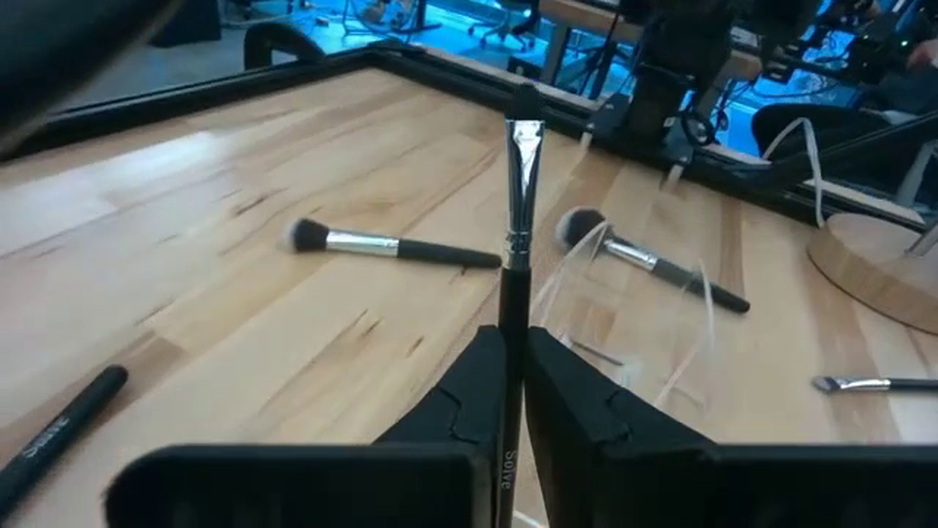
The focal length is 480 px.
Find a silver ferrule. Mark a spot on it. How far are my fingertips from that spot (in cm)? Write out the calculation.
Where the fingertips would meet: pixel (516, 351), depth: about 11.0 cm
Silver ferrule: pixel (343, 241), depth: about 31.7 cm
Forward = object depth - fingertip depth = 31.7 - 11.0 = 20.7 cm
Right of the fingertips: about -9.6 cm
Down from the fingertips: about -3.7 cm
Straight-line distance = sqrt(forward^2 + right^2 + down^2) = sqrt(20.7^2 + (-9.6)^2 + (-3.7)^2) = 23.1 cm
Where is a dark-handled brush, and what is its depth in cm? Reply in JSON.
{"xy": [311, 236], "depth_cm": 30.9}
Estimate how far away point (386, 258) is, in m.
0.323
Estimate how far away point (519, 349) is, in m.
0.101
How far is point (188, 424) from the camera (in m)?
0.204
